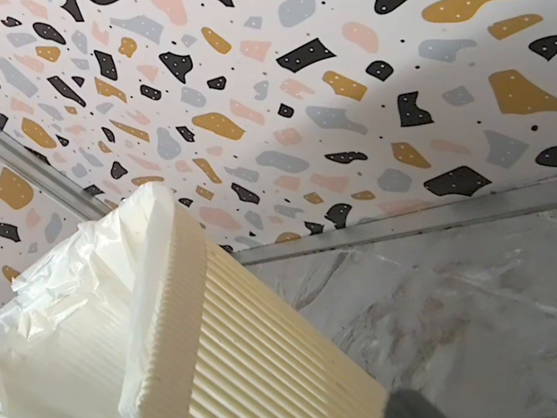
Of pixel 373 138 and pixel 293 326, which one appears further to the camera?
pixel 373 138

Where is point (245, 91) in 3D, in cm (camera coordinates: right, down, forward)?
(-3.6, -11.5, 58.7)

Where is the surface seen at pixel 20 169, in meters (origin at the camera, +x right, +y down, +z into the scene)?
(-0.415, -0.054, 0.845)

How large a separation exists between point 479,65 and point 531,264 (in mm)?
148

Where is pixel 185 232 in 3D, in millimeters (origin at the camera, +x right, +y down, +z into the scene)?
(-44, 9, 261)

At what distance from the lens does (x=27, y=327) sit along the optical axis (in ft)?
1.303

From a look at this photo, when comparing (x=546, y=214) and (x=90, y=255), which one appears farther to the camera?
(x=546, y=214)

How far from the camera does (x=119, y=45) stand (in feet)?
1.901

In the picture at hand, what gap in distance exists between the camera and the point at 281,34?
0.510 metres

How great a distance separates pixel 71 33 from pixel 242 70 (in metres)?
0.200

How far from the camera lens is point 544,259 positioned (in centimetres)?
50.7

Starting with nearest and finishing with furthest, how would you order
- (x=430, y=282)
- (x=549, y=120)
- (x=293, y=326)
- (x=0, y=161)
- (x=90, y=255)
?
(x=293, y=326) → (x=90, y=255) → (x=549, y=120) → (x=430, y=282) → (x=0, y=161)

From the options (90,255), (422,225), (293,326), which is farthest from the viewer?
(422,225)

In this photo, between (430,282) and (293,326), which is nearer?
(293,326)

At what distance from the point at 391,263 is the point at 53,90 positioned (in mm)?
441

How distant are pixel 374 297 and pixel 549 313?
164 mm

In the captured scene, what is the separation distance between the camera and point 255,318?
0.900 feet

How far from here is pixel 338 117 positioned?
22.87 inches

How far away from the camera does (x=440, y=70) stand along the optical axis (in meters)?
0.500

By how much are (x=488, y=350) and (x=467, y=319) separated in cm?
3.1

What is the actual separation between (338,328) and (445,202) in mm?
161

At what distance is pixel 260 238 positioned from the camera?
83.3 centimetres

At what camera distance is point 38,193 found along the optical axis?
0.869m
